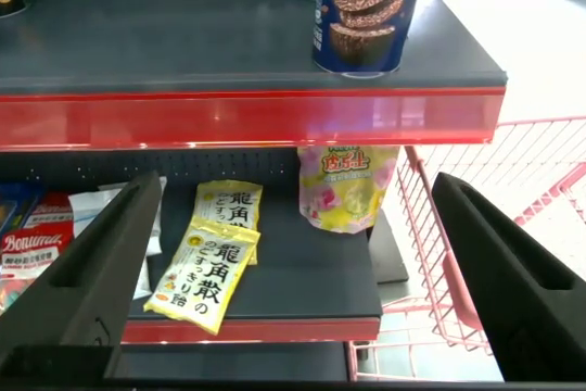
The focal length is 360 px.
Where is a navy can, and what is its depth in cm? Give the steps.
Pixel: (361, 26)
Opposite edges: (314, 36), (406, 36)
Apparent size = 406 − 314 = 92 px
True size ≈ 6.0 cm
Distance = focal length × true size / apparent size = 360 × 6.0 / 92 = 23.5 cm
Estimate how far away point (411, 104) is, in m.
0.25
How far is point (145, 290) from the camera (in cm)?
60.2
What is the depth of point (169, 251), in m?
0.66
